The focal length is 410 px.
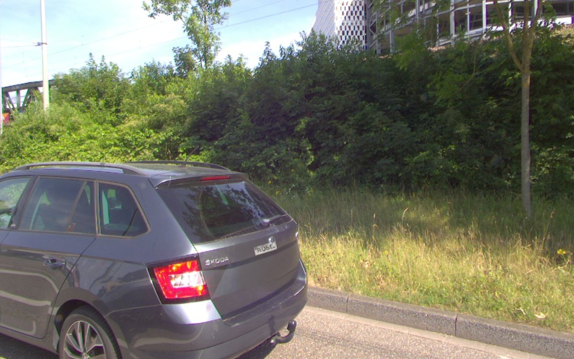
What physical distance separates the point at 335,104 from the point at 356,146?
95.8 inches

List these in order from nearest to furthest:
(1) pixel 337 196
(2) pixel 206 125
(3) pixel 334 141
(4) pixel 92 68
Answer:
(1) pixel 337 196 < (3) pixel 334 141 < (2) pixel 206 125 < (4) pixel 92 68

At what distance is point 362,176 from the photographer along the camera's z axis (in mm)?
10458

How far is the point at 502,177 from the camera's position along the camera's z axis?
390 inches

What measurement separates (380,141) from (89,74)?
21921 millimetres

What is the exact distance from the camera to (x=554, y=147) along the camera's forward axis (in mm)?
10429

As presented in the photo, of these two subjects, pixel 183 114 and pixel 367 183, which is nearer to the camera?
pixel 367 183

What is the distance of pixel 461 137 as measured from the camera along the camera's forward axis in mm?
10512

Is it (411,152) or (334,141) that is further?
(334,141)

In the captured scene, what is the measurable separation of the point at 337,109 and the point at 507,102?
14.5ft

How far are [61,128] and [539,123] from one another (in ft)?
54.4

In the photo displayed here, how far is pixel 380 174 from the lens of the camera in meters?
9.80

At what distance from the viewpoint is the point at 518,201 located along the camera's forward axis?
8641mm

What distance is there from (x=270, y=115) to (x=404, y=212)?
507 cm

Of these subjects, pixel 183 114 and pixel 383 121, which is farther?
pixel 183 114

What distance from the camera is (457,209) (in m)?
8.53

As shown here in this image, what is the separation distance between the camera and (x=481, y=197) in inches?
363

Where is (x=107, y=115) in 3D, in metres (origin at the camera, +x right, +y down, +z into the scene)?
(-8.62, -2.96, 19.30)

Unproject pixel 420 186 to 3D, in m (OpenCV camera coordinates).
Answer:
(3.18, 0.16, 10.00)

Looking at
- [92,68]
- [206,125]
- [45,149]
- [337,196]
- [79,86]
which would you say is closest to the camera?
[337,196]

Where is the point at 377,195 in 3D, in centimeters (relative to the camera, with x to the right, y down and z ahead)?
(213, 35, 986)

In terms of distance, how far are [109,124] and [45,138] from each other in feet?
8.58

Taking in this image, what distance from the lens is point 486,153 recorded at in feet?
33.3
